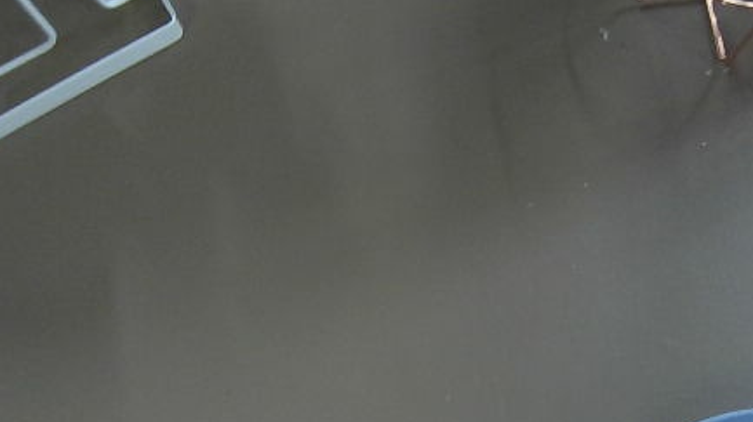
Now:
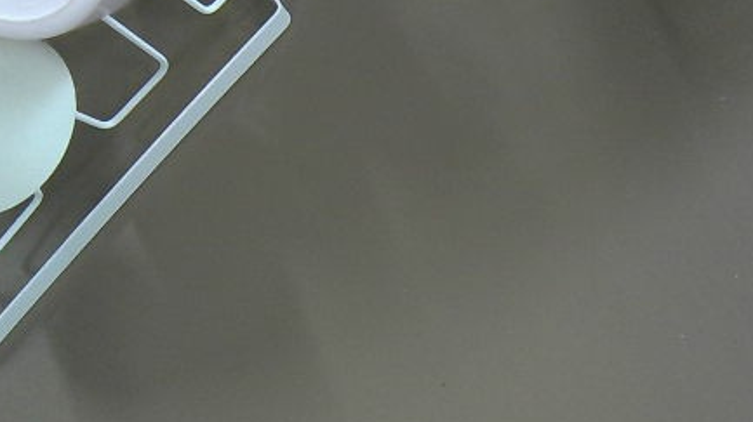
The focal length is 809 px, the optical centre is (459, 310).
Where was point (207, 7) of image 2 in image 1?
[108, 1]
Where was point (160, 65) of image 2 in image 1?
[49, 38]
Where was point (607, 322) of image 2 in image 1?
[389, 366]
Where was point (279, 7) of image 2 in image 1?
[173, 20]
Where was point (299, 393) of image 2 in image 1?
[90, 365]
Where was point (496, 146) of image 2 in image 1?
[333, 192]
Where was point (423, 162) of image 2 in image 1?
[265, 188]
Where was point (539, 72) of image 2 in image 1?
[387, 140]
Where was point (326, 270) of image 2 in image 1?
[149, 259]
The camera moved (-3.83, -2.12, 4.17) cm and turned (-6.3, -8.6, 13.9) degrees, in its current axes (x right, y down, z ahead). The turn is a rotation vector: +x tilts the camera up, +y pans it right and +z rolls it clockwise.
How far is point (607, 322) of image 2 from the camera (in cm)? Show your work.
Match in image 1: (389, 366)
Lens distortion: small
With the camera's turn undone = (389, 366) rotated by (6.3, 8.6, -13.9) degrees = (514, 278)
Disparity in x = 514 - 607 = -93 px
Pixels from centre = 514 - 459 = 55 px
Depth = (focal length * move right - pixels from centre * move ahead) / disparity = (809 * (-3.83) - 55 * 4.17) / (-93) = (-3098.47 - 229.35) / (-93) = -3327.82 / (-93) = 35.8 cm
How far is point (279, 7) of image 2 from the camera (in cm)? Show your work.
Match in image 1: (173, 20)
Lens distortion: small
With the camera's turn undone = (173, 20) rotated by (6.3, 8.6, -13.9) degrees = (223, -4)
Disparity in x = 223 - 279 = -56 px
Pixels from centre = 223 - 459 = -236 px
Depth = (focal length * move right - pixels from centre * move ahead) / disparity = (809 * (-3.83) - (-236) * 4.17) / (-56) = (-3098.47 - (-984.12)) / (-56) = -2114.35 / (-56) = 37.8 cm
